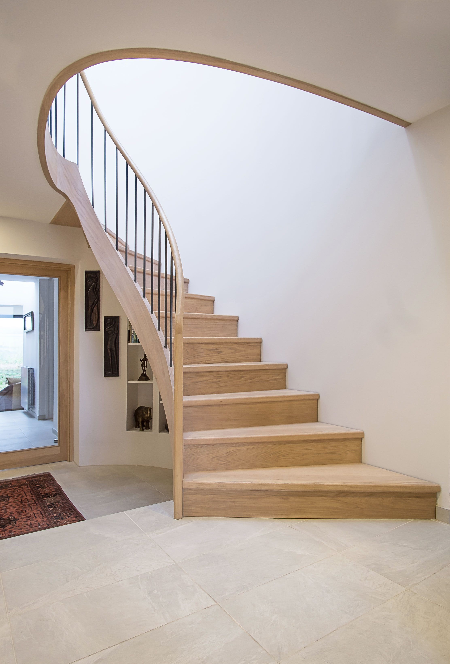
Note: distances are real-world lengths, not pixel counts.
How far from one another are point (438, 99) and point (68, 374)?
147 inches

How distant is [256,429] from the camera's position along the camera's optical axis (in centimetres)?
269

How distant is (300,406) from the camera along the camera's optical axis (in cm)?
295

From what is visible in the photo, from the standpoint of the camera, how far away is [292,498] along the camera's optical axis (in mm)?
2260

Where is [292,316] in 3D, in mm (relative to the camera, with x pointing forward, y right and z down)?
(3303, 535, -120)

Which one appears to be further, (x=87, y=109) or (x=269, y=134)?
(x=87, y=109)

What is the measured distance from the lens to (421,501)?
89.1 inches

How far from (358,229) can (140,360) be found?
8.09 ft

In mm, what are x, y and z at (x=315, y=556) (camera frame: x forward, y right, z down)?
(1858, 402, 999)

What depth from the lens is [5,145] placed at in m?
2.43

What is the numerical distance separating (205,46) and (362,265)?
5.16 feet

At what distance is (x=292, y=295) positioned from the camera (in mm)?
3314

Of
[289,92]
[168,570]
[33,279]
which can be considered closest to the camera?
[168,570]

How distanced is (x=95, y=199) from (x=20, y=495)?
312cm

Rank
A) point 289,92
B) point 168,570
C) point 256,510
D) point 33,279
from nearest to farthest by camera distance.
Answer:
point 168,570, point 256,510, point 289,92, point 33,279

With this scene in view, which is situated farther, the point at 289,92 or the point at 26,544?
the point at 289,92

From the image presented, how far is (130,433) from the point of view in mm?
4121

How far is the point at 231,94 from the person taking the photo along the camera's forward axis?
412 cm

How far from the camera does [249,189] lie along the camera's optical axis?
149 inches

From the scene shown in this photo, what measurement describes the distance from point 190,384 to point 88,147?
330cm

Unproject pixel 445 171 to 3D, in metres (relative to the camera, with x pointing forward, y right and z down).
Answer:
(2.24, 1.18, -0.86)

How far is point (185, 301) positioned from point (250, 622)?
2827mm

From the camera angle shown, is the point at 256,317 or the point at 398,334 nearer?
the point at 398,334
